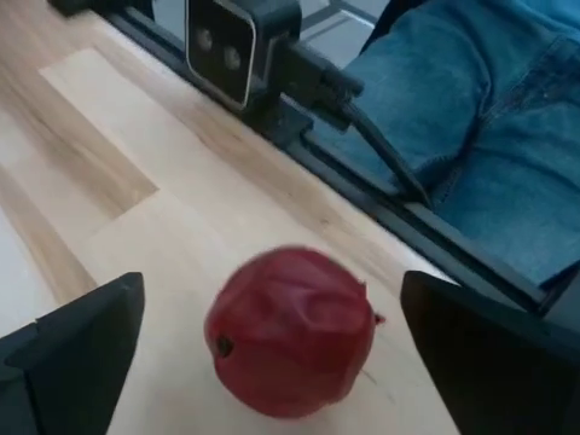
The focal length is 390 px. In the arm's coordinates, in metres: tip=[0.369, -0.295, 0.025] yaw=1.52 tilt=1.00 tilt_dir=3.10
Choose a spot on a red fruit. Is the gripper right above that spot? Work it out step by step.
Red fruit: pixel (291, 331)
Going straight down, the gripper lands at: (280, 289)
Error right in the picture ≈ 0.002 m
Error up in the picture ≈ -0.015 m
Picture right, in the arm's axes = (cos(yaw), sin(yaw)) = (cos(1.52), sin(1.52)) = (0.051, 0.999)
Picture up, in the arm's axes = (-sin(yaw), cos(yaw)) = (-0.999, 0.051)
Move = error right × picture right + error up × picture up = 0.002 × (0.051, 0.999) + (-0.015) × (-0.999, 0.051) = (0.015, 0.001) m
Goal = tip + move = (0.369, -0.295) + (0.015, 0.001) = (0.384, -0.294) m
Length of the move = √(0.015² + 0.001²) = 0.015 m
Lined up (within 0.02 m)? 0.015 < 0.02, so yes
